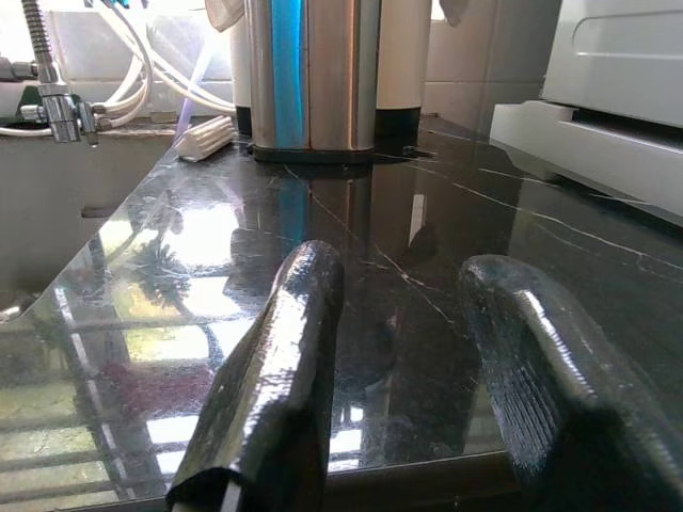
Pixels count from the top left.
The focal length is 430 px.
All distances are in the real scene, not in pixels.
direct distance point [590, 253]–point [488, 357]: 18.6 cm.
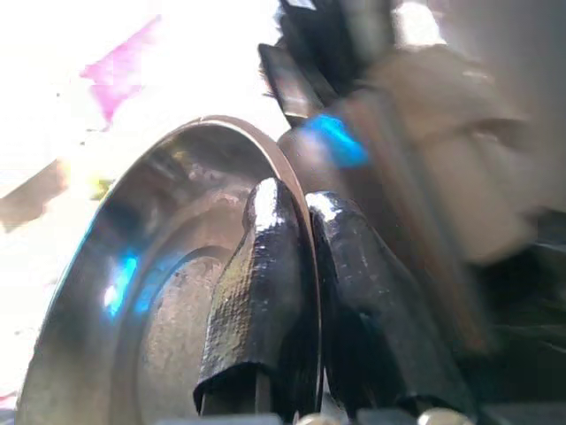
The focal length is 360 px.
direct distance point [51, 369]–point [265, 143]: 16.5 cm.
